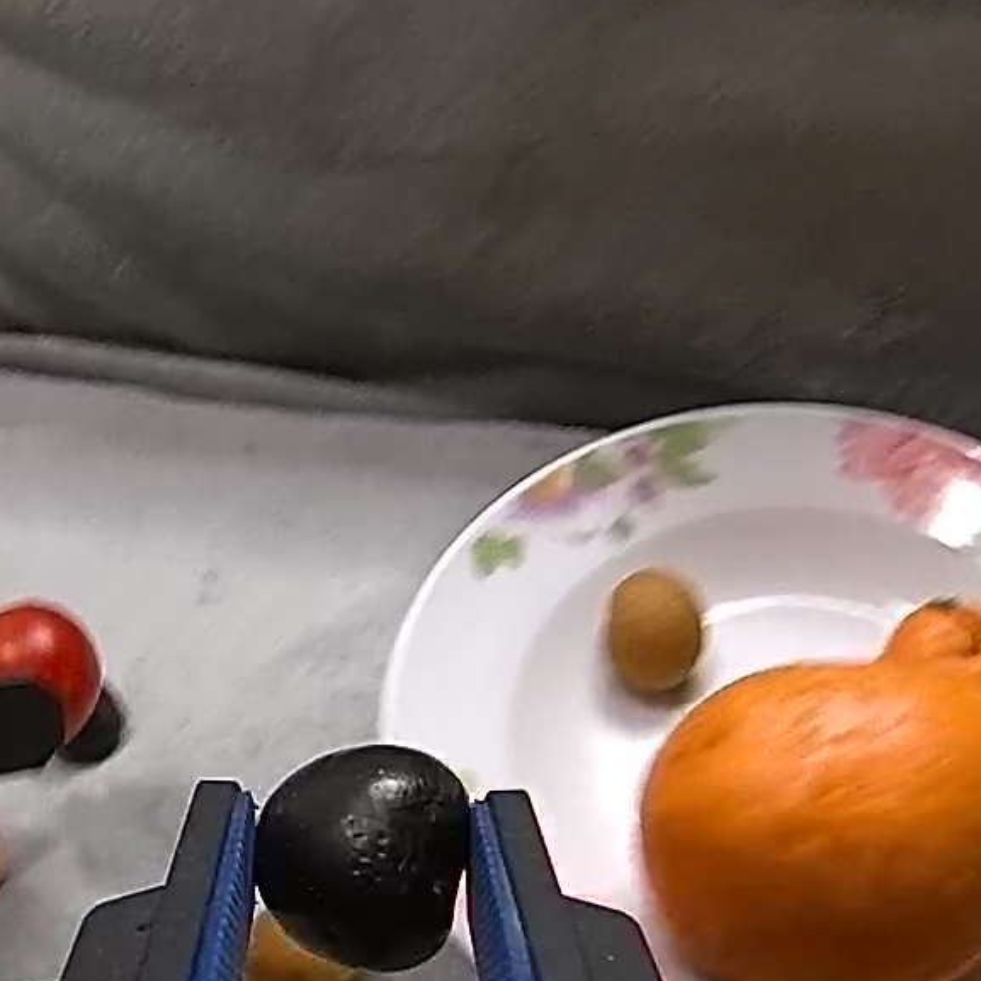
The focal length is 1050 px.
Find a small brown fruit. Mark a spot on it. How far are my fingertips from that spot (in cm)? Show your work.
Where the fingertips would meet: at (356, 841), depth ≈ 12.9 cm
Small brown fruit: at (657, 633), depth ≈ 22.8 cm
Ahead = object depth - fingertip depth = 22.8 - 12.9 = 9.9 cm
Right of the fingertips ≈ 6.8 cm
Down from the fingertips ≈ -1.9 cm
Distance = √(ahead² + right² + down²) = √(9.9² + 6.8² + (-1.9)²) = 12.2 cm
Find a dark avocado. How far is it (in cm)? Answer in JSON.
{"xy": [362, 854], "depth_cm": 11.4}
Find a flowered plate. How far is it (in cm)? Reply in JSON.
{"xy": [784, 536], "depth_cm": 25.1}
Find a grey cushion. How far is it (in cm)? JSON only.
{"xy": [682, 111], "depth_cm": 23.9}
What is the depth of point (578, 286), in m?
0.287
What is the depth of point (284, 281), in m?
0.339
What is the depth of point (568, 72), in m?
0.243
